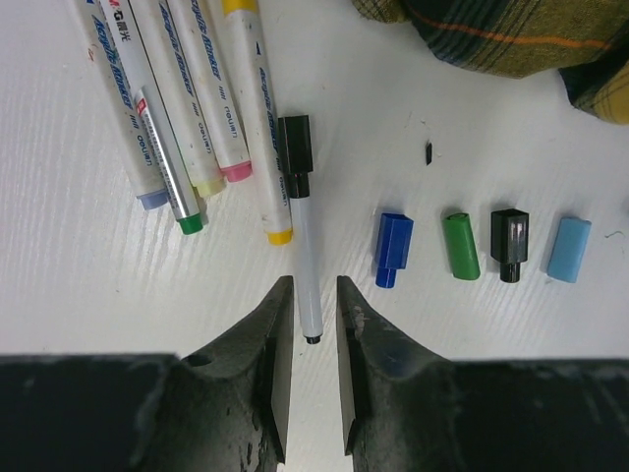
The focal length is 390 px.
end effector advance needed to reach the white pen at (191, 15) = 7 centimeters
lateral correction for the white pen at (191, 15) = left
